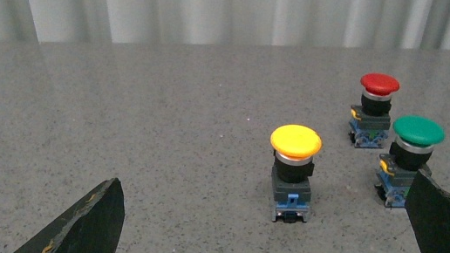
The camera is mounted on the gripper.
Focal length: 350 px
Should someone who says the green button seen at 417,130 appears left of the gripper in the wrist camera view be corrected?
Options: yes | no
yes

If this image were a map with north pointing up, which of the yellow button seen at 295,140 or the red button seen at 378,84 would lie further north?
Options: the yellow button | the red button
the red button

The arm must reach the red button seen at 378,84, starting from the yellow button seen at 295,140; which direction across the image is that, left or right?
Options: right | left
right

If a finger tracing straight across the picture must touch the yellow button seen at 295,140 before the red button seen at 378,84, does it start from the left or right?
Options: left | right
left

